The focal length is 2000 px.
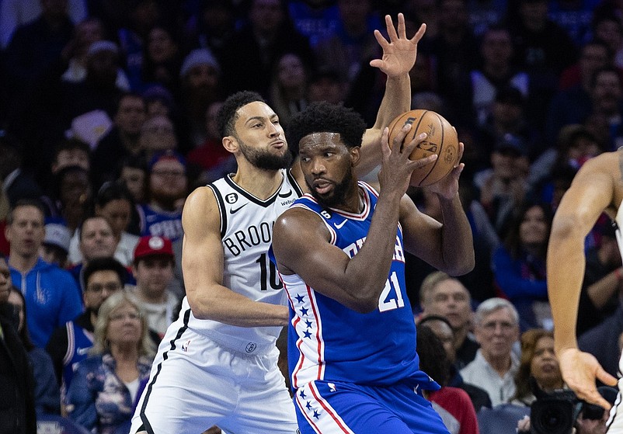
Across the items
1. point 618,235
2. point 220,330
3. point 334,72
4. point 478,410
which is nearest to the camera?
point 618,235

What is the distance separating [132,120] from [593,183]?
45.9ft

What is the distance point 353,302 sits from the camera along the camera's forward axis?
8476mm

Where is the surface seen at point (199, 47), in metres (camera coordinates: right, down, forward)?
(-1.35, -2.04, 24.13)

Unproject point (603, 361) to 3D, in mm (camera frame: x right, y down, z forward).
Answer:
(2287, 1133, 15687)

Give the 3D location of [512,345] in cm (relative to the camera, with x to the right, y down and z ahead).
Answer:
(161, 103, 1603)

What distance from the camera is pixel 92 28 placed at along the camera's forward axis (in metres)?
22.6

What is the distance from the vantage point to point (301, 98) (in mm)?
22061

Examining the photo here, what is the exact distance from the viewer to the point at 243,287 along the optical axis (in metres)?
11.3

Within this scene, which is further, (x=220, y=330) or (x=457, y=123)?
(x=457, y=123)

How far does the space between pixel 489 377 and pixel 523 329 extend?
1841 mm

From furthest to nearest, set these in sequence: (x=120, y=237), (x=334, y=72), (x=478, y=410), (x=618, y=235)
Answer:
1. (x=334, y=72)
2. (x=120, y=237)
3. (x=478, y=410)
4. (x=618, y=235)

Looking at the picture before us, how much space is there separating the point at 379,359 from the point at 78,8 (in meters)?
16.0

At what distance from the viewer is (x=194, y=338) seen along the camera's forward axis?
11.4 metres

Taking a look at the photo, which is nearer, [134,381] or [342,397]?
[342,397]

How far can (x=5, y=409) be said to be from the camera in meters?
12.4

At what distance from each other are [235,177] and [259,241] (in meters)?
0.57

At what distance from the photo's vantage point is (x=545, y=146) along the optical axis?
74.6 ft

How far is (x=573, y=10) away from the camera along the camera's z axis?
87.2 ft

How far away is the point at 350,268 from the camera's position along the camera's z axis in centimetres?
842

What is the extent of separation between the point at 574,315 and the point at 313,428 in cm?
193

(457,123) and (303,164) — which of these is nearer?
(303,164)

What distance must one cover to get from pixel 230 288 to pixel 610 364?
202 inches
